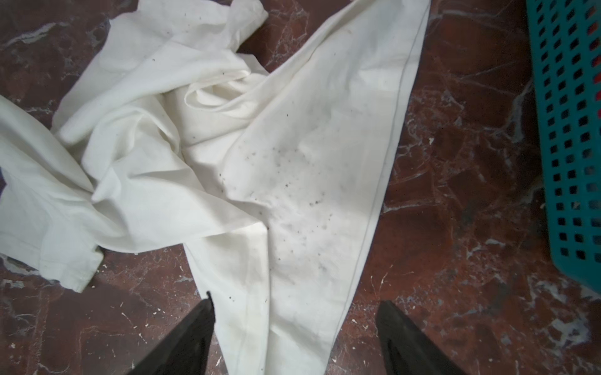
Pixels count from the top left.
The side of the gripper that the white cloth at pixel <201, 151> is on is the left.
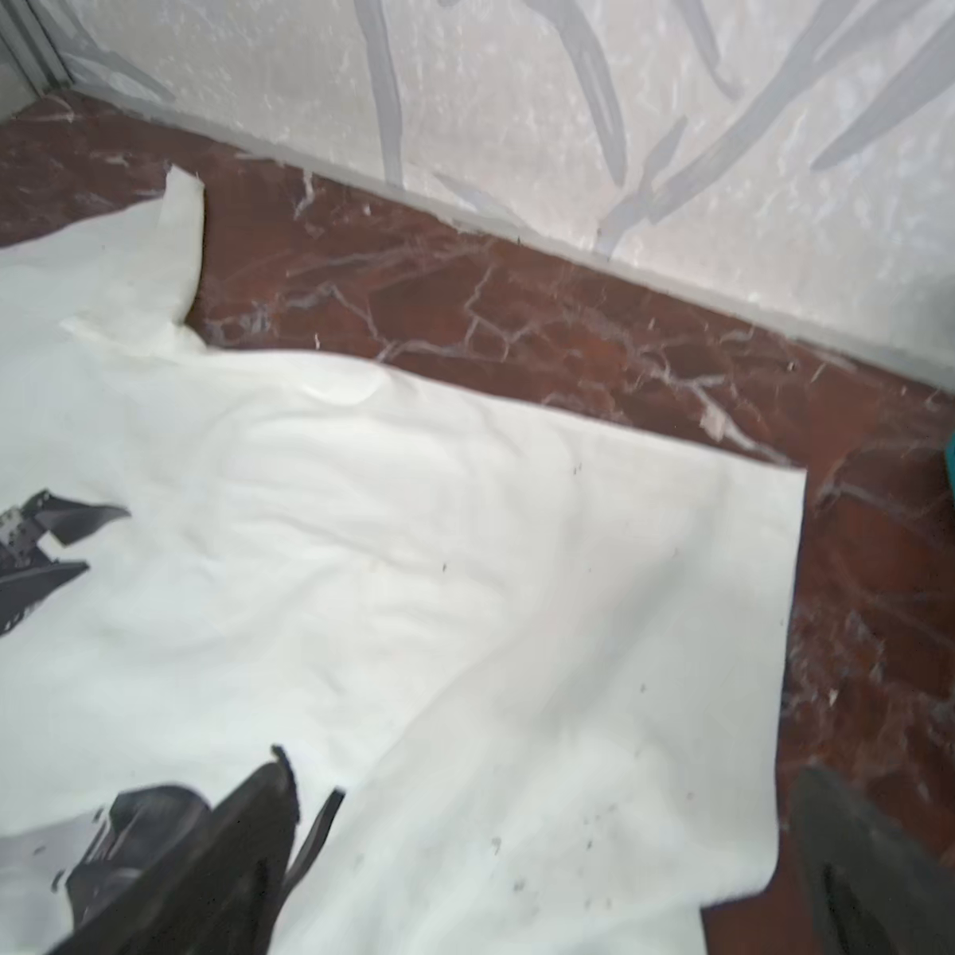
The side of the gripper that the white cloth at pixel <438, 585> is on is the left.
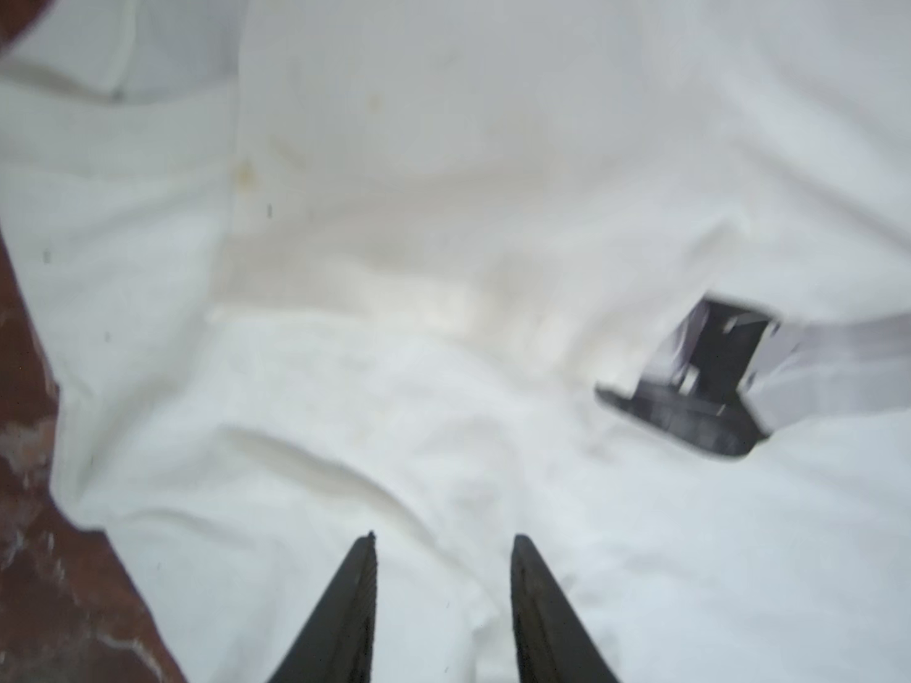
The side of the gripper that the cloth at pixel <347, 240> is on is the left.
